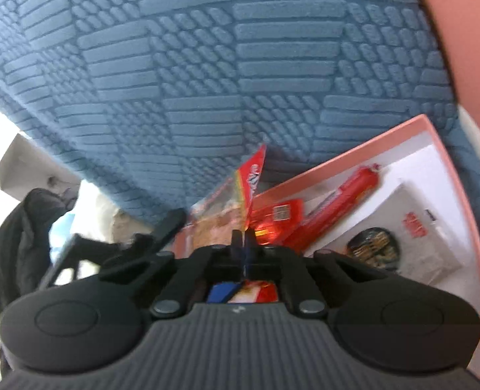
what is distance of point <183, 72> to the camera
a. 5.6 inches b. 9.0 inches
a. 5.6 inches
distance camera the red sausage stick at <352, 190>
a. 2.7 inches b. 4.3 inches c. 6.7 inches
c. 6.7 inches
Which is closer to where the photo was taken from, the box at <352, 154> or point <228, 153>?
a. the box at <352, 154> b. point <228, 153>
a. the box at <352, 154>
Does the camera see point <106, 116> from a shorter distance than point <71, 70>?
a. No b. Yes
a. No
Find the depth of point <199, 315>.
a. 2.2 inches b. 1.0 inches
a. 2.2 inches
